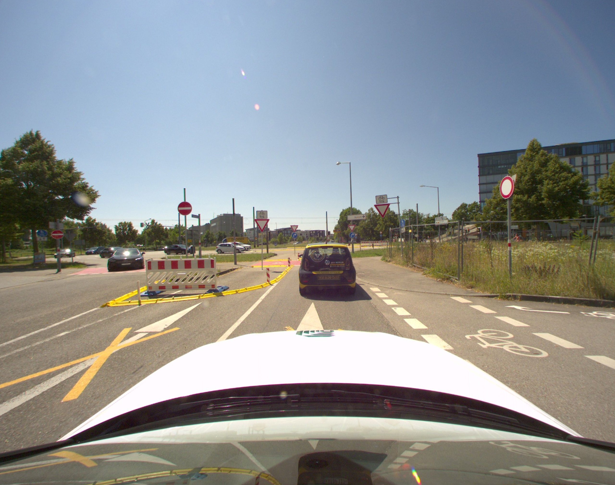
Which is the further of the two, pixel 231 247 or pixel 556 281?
pixel 231 247

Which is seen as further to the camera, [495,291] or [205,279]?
[205,279]

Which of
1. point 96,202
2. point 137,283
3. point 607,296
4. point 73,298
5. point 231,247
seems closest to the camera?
point 607,296

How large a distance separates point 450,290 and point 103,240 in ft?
264

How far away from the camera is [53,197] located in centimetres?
2435

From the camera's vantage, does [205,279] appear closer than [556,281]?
No

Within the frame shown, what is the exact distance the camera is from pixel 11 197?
19.1m

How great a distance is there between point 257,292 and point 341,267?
273 centimetres

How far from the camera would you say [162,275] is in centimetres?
1171

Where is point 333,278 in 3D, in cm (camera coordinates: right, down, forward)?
(69, 95, 623)

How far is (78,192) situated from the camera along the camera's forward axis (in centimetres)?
2463

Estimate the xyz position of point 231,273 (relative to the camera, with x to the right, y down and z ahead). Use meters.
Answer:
(-3.76, 1.52, 11.70)

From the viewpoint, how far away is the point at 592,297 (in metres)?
5.22

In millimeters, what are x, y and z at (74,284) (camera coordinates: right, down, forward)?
(-9948, 1757, 10154)

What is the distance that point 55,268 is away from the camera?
62.2 feet

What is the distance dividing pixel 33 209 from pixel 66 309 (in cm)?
2187

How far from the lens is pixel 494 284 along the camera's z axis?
6280 mm

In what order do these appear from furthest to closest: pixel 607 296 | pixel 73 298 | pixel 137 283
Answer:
pixel 137 283 → pixel 73 298 → pixel 607 296

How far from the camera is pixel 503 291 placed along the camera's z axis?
595 cm

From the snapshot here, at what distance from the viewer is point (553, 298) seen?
18.1 ft

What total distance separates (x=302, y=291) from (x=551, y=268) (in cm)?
688

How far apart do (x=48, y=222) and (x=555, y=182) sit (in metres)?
55.4

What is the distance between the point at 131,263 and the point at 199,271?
9.01 metres
